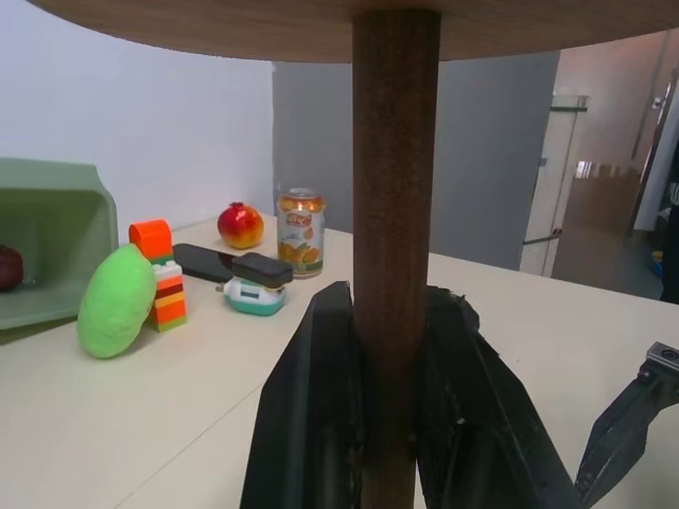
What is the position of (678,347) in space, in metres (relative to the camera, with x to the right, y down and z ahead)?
(0.363, 0.097, 0.443)

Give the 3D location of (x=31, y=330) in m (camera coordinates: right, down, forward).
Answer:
(-0.311, 0.074, 0.417)

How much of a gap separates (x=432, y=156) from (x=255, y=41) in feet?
0.15

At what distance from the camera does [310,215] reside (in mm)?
539

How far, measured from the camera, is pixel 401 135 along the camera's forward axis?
6.4 cm

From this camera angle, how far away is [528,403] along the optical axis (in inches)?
2.45

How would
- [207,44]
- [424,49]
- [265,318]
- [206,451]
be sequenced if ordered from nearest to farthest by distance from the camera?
1. [424,49]
2. [207,44]
3. [206,451]
4. [265,318]

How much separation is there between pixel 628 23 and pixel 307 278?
1.693 ft

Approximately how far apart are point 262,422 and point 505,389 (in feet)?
0.12

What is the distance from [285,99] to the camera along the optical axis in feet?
2.80

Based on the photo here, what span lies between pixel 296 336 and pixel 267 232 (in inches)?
26.24

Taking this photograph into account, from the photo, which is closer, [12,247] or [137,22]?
[137,22]

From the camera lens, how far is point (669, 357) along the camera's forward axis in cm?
18.6

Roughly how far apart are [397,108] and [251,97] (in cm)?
82.2

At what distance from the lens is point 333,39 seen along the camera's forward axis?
0.08m

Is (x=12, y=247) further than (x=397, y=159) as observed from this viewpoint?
Yes

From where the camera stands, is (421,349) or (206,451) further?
(206,451)

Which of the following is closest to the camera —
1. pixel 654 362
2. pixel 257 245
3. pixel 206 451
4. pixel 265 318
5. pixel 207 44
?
pixel 207 44

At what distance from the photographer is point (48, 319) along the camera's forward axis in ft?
1.34

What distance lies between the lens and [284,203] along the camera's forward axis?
542 millimetres

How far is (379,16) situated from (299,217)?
47.7 cm

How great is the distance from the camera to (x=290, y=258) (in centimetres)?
55.9

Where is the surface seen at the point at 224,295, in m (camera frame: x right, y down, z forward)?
(-0.130, 0.044, 0.473)
